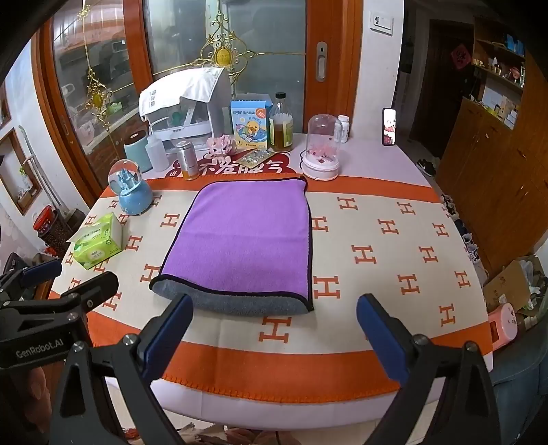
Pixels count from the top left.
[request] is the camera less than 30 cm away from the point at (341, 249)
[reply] No
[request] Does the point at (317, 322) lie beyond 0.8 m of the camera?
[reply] No
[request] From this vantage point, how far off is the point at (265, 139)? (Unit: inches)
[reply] The camera is 25.3 in from the point at (265, 139).
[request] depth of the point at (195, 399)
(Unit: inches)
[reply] About 9.2 in from the camera.
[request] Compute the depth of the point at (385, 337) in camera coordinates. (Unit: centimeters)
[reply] Estimated at 7.9 cm.
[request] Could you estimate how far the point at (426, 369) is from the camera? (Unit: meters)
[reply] Around 0.050 m.
